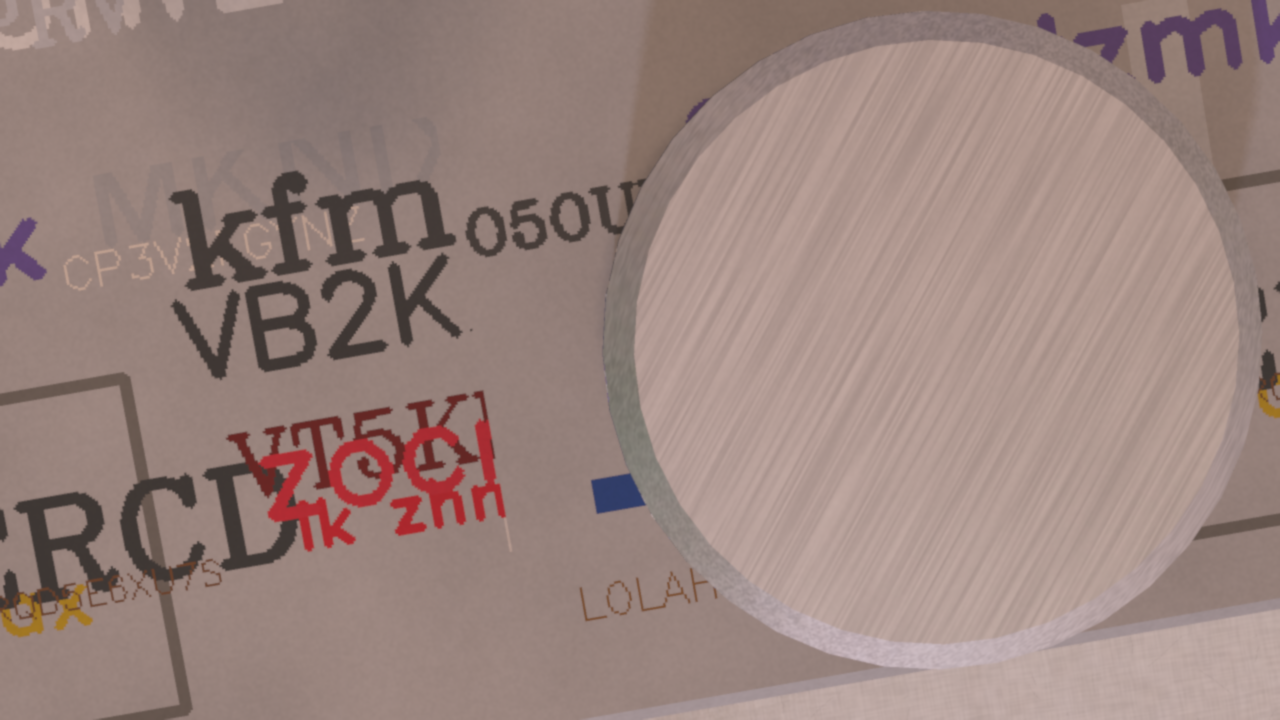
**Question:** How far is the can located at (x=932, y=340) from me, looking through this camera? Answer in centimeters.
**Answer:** approx. 29.6 cm

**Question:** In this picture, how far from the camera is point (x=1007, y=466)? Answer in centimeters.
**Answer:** approx. 29.7 cm

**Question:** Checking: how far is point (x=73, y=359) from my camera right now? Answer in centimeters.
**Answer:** approx. 33.1 cm

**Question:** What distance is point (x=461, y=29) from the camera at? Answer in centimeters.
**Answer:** approx. 32.8 cm

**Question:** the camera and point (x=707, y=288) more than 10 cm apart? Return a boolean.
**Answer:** true

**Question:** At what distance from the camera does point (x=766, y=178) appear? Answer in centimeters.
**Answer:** approx. 29.5 cm

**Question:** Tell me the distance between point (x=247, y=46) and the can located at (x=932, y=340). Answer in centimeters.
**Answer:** approx. 10.7 cm

